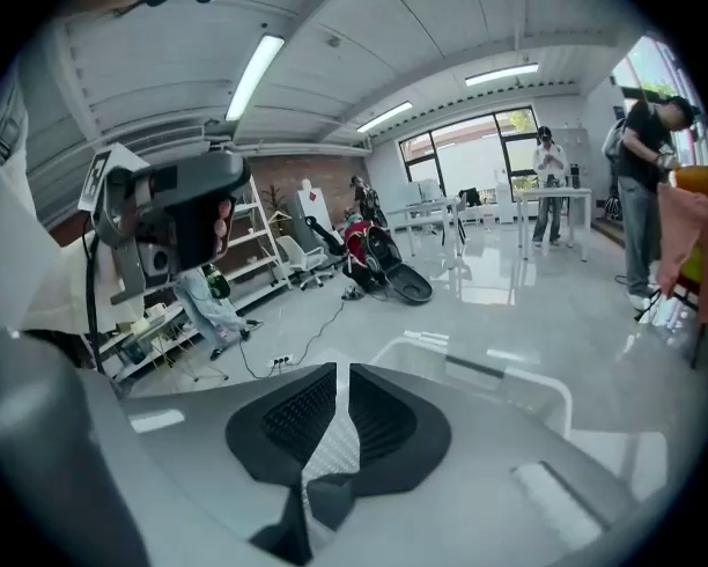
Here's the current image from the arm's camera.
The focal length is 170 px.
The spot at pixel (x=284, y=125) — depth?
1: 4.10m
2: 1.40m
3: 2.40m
3
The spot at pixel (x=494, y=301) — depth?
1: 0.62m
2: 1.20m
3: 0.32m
2
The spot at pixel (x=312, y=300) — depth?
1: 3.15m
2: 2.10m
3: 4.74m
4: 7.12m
2
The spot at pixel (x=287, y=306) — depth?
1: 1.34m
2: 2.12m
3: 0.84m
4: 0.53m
2
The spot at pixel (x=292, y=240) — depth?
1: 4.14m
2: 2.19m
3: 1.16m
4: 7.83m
2
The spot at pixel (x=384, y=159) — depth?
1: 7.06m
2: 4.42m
2
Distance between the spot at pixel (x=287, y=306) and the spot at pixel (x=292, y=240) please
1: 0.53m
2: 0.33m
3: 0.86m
3
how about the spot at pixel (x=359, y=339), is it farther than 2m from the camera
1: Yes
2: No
2
